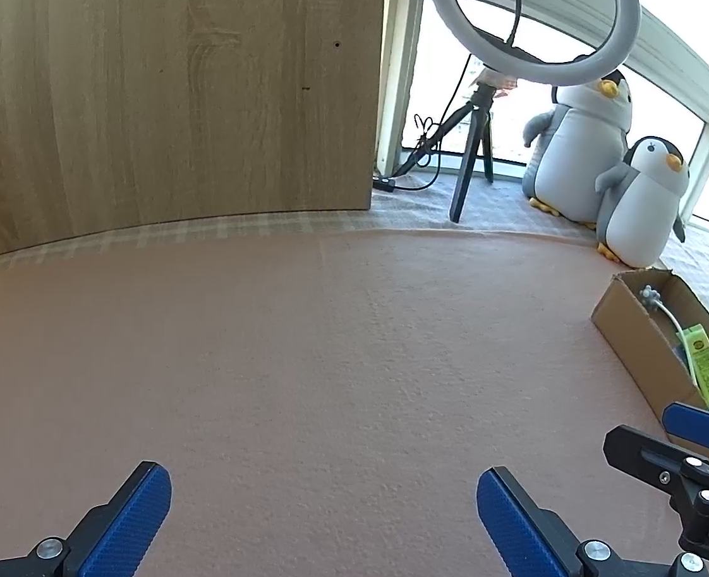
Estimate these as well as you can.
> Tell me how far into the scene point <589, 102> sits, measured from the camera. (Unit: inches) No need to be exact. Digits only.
19
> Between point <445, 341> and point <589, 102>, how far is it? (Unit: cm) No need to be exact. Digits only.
47
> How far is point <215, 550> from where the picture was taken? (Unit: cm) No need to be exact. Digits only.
18
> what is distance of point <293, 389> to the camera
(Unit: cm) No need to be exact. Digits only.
28
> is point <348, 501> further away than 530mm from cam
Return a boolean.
False
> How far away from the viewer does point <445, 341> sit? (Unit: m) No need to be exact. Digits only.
0.33
